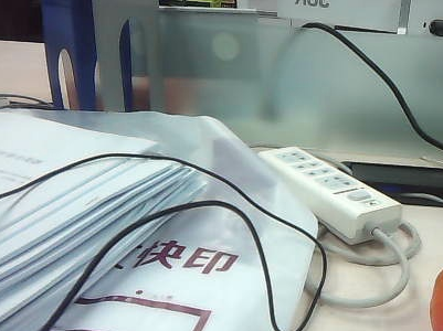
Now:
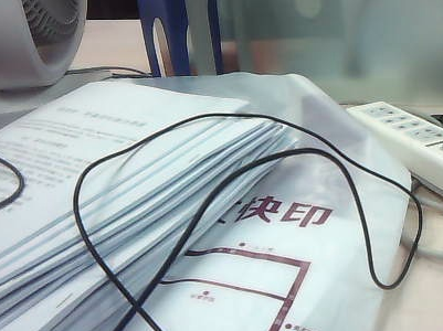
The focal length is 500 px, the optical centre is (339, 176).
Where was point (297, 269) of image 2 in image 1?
[197, 319]
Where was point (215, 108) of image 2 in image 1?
[120, 148]
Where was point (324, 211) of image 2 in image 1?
[229, 257]
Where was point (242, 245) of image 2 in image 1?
[139, 293]
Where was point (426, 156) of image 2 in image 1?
[334, 203]
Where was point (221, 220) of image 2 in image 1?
[119, 265]
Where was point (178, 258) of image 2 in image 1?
[69, 307]
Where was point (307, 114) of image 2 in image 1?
[218, 157]
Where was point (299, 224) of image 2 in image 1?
[202, 271]
